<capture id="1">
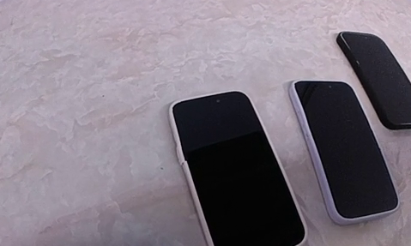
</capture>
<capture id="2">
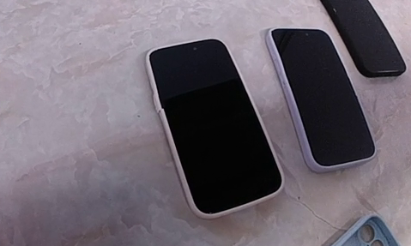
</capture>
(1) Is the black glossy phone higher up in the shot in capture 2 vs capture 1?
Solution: yes
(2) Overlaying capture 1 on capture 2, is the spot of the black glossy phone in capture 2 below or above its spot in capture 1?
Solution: above
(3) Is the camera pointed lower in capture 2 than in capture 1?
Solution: yes
